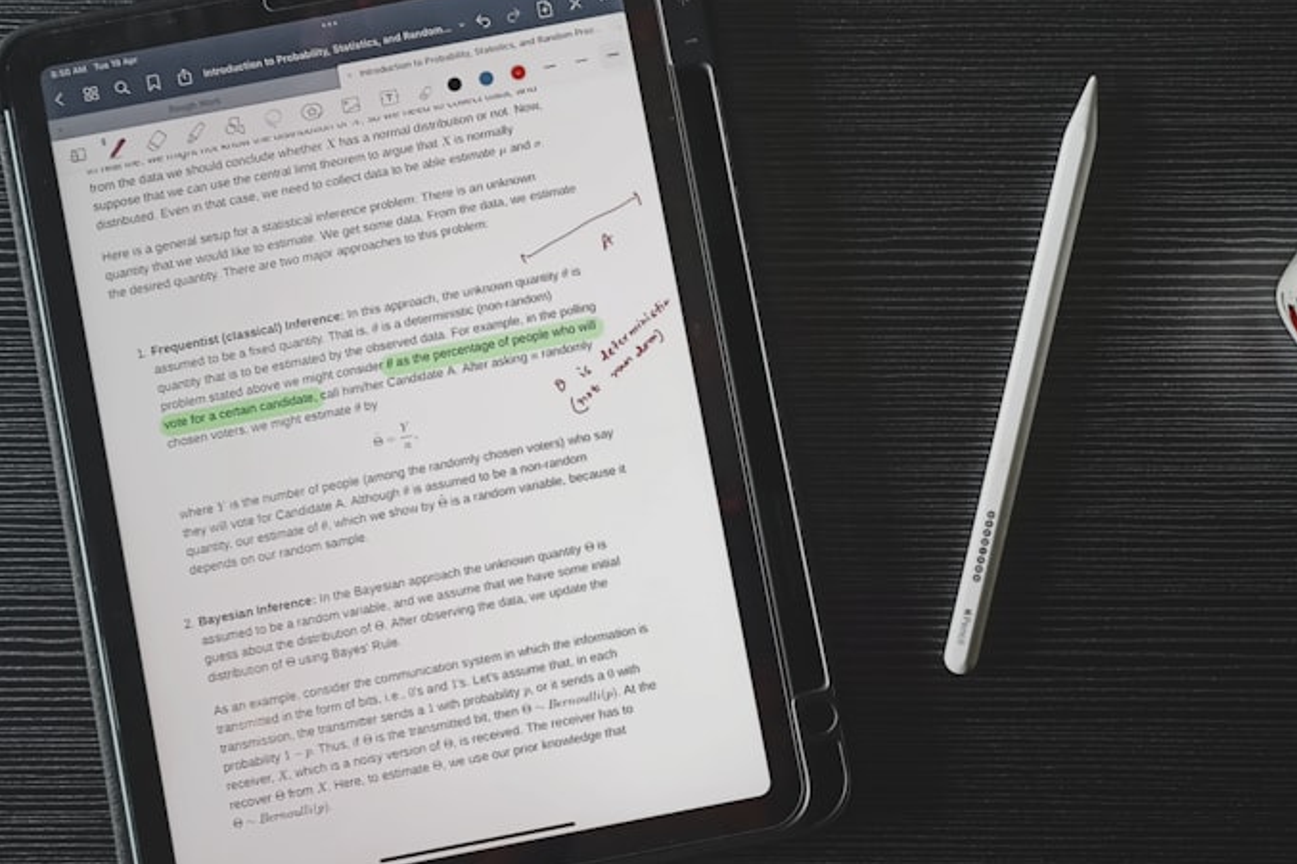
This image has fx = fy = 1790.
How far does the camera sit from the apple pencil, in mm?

487

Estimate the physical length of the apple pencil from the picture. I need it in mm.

165

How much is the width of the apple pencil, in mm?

8

